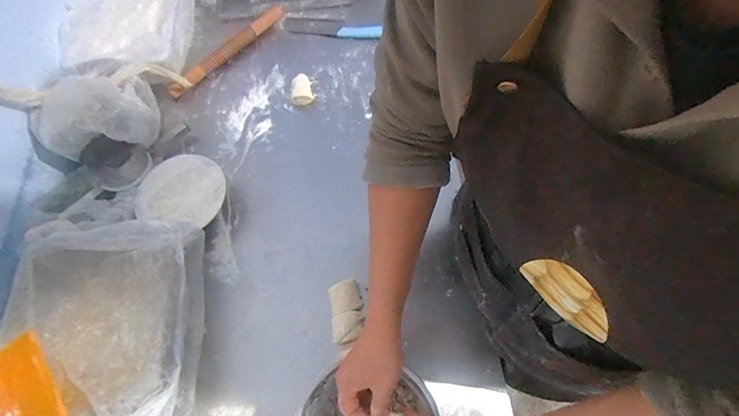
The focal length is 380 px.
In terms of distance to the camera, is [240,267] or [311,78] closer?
[240,267]

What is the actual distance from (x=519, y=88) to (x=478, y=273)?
0.282 m

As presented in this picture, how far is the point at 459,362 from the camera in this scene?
0.653m

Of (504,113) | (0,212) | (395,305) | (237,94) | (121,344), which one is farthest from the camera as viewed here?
(237,94)

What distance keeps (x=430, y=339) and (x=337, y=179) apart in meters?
0.363

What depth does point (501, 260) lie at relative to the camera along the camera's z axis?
17.14 inches

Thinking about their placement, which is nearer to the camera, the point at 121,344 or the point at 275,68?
the point at 121,344

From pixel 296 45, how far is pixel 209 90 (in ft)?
0.791

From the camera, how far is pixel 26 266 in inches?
25.01

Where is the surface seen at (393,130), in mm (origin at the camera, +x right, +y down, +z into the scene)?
(28, -90, 441)

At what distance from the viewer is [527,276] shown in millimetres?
329

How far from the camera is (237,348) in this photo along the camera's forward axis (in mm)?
660

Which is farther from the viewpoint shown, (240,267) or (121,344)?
(240,267)

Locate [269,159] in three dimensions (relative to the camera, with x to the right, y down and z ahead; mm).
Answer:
(-214, -103, 817)

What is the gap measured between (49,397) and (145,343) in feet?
0.487

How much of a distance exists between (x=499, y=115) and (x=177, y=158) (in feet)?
2.281

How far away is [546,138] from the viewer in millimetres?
255

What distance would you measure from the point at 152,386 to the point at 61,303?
0.777 ft

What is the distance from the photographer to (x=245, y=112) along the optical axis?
87.4 cm

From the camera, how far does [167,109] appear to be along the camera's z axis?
0.851 m

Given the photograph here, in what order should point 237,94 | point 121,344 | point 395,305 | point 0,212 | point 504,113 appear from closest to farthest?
point 504,113 < point 395,305 < point 121,344 < point 0,212 < point 237,94

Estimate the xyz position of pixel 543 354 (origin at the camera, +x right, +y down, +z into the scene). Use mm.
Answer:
(202, 169, 442)

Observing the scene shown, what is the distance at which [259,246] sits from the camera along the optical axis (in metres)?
0.738
